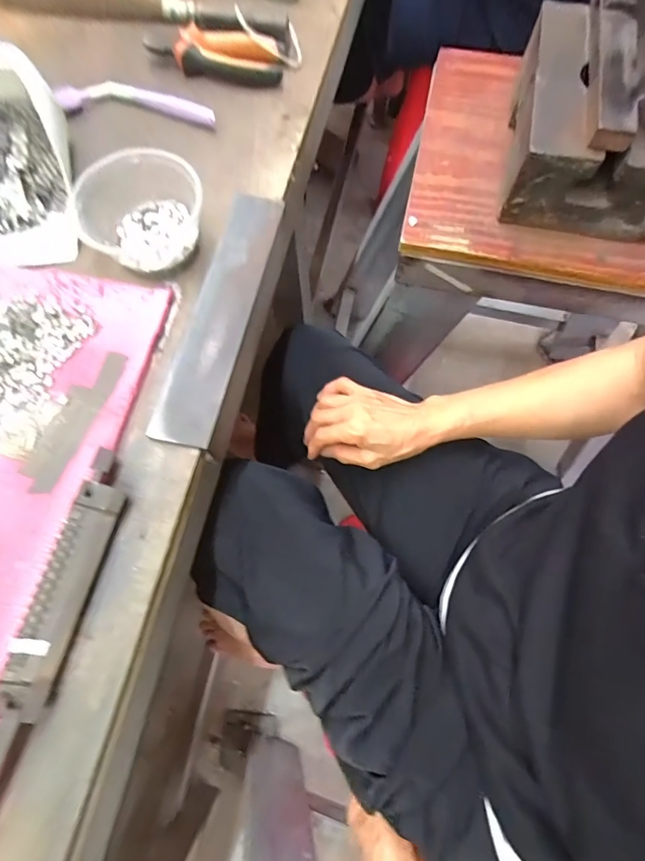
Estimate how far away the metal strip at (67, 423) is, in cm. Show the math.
Edges: (120, 353), (29, 492)
Real size parallel to the image plane ≈ 12.9 cm
Size in pixels = √((120 − 29)² + (492 − 353)²) = 166 px
Focal length ≈ 430 px
Depth = focal length × real size ÷ size in pixels = 430 × 12.9 ÷ 166 = 33.4 cm
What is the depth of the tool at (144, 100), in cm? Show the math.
Edges: (53, 93), (213, 111)
Real size parallel to the image plane ≈ 16.8 cm
Size in pixels = √((213 − 53)² + (111 − 93)²) = 161 px
Depth = focal length × real size ÷ size in pixels = 430 × 16.8 ÷ 161 = 44.9 cm
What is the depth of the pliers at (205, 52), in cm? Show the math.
Edges: (144, 40), (284, 66)
Real size parallel to the image plane ≈ 15.3 cm
Size in pixels = √((284 − 144)² + (66 − 40)²) = 142 px
Depth = focal length × real size ÷ size in pixels = 430 × 15.3 ÷ 142 = 46.3 cm
